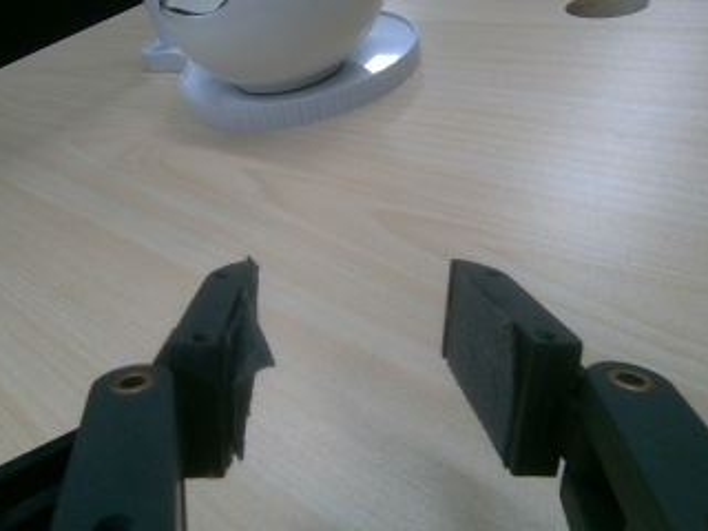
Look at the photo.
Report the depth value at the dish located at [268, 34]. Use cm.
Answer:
around 23.9 centimetres
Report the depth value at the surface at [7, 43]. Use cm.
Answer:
around 56.9 centimetres
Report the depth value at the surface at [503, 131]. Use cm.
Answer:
around 24.6 centimetres
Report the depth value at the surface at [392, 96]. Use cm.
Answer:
around 29.2 centimetres
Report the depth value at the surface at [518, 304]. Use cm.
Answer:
around 8.5 centimetres
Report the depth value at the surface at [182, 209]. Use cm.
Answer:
around 23.7 centimetres
